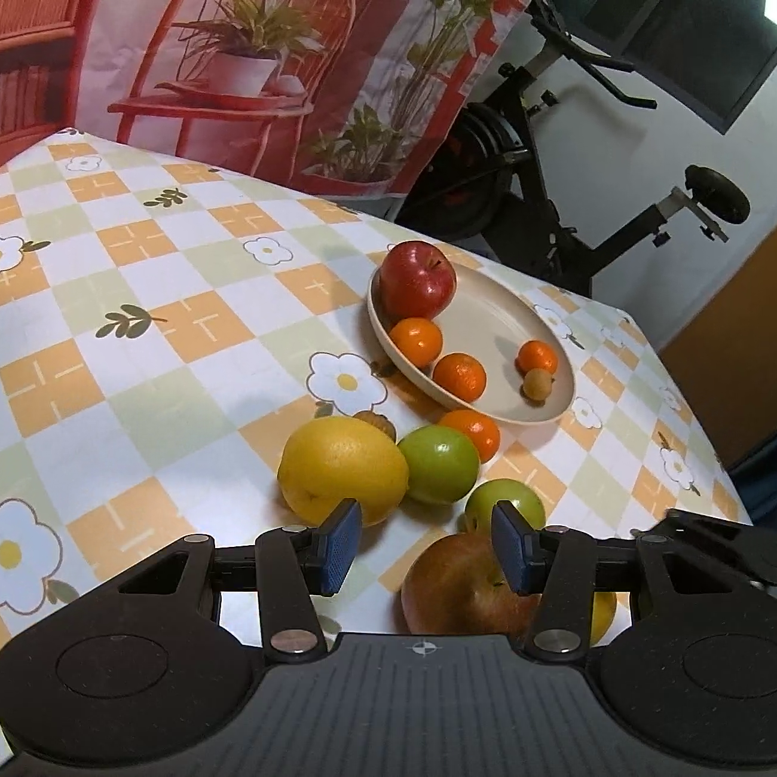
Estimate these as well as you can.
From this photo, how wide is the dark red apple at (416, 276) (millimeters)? 59mm
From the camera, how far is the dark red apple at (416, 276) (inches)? 12.5in
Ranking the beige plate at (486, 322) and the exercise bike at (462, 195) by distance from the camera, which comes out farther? the exercise bike
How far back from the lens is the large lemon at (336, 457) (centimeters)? 19.3cm
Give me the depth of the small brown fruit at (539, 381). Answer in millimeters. 361mm
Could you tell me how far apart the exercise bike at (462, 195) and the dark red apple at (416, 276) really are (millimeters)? 1163mm
